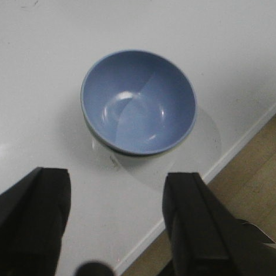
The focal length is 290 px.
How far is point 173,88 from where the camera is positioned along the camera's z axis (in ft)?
1.197

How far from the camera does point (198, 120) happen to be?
39.8cm

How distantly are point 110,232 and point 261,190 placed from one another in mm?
969

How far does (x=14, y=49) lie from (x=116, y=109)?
0.199 meters

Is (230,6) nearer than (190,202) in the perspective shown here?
No

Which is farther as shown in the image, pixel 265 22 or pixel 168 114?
pixel 265 22

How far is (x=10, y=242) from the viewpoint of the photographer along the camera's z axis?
7.8 cm

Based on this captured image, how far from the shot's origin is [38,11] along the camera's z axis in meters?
0.461

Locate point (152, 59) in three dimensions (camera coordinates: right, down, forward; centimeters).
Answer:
(1.9, -9.7, 35.4)

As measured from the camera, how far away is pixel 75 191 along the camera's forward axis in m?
0.354

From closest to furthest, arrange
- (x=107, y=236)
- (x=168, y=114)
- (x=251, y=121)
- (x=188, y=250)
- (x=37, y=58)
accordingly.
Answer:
(x=188, y=250) < (x=107, y=236) < (x=168, y=114) < (x=251, y=121) < (x=37, y=58)

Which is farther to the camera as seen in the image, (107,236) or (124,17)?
(124,17)

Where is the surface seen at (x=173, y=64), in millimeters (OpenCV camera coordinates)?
(42, -90, 350)

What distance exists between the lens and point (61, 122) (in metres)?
0.387

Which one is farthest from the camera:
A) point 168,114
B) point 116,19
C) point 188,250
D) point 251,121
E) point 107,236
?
point 116,19

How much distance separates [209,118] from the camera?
0.400 meters

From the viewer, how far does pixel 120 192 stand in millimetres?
356

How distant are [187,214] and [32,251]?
4.6 cm

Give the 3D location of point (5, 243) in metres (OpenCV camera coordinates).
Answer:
(-0.035, 0.028, 0.076)

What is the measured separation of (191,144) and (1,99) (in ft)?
0.891

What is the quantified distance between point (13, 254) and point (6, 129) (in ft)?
1.108

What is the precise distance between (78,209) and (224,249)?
289 millimetres

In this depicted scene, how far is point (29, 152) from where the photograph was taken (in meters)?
0.369
